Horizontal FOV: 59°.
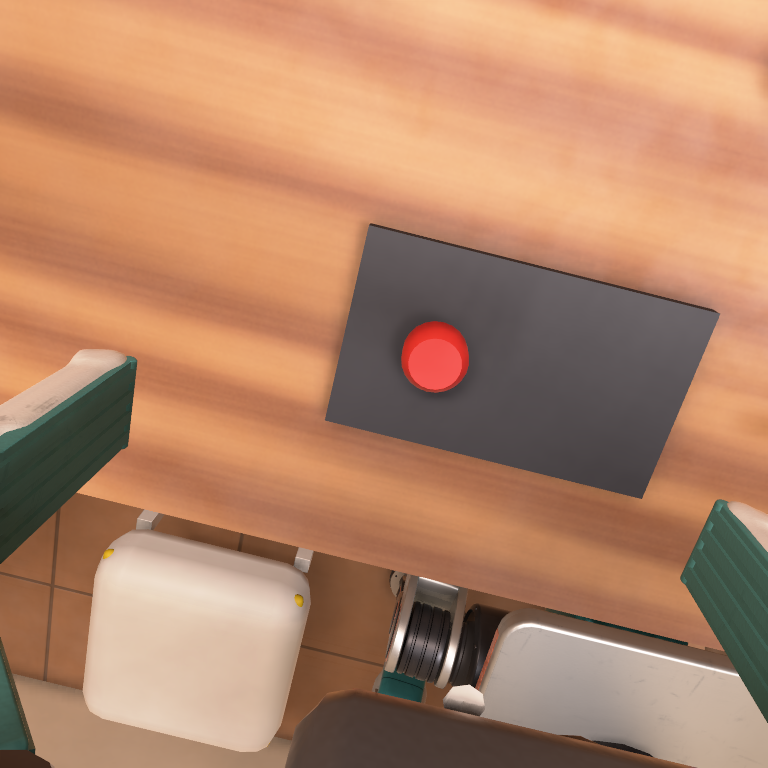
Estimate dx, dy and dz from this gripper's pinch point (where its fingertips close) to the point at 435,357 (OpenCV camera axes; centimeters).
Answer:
(1.3, -3.2, 10.6)

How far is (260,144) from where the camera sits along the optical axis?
28.1cm

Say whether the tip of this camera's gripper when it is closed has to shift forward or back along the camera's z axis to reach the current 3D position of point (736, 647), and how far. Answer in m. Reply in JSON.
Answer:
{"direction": "back", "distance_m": 0.025}

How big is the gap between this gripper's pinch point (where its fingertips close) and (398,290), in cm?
13.3

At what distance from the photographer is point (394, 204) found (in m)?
0.285

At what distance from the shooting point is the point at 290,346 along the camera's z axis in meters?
0.310

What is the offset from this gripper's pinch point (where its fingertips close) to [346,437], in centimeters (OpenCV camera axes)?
(-2.6, 0.4, 15.2)

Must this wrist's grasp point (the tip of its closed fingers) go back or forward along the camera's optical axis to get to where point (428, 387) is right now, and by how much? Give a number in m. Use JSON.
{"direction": "forward", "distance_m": 0.111}

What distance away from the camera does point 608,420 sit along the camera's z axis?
302mm

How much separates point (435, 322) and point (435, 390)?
0.029 metres

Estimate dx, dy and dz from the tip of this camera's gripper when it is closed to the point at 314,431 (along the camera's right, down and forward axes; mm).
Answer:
(-41, 1, 152)

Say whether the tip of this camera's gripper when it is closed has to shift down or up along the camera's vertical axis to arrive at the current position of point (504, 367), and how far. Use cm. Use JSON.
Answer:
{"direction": "up", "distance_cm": 2.9}

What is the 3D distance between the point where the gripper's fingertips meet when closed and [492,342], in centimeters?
13.5

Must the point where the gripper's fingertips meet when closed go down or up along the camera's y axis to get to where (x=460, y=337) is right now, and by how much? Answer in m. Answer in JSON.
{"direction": "up", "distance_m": 0.041}

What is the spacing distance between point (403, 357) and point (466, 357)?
26 mm

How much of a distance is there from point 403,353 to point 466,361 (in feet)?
0.086

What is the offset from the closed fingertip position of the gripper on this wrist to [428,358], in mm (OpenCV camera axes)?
(10, -32, 106)

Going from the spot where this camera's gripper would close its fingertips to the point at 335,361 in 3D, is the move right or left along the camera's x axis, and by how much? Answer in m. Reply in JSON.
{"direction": "left", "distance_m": 0.030}

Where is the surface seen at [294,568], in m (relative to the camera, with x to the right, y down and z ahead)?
(-0.138, 0.284, 1.052)

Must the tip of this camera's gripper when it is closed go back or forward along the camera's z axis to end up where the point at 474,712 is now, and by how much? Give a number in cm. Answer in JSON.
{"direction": "back", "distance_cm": 13.4}
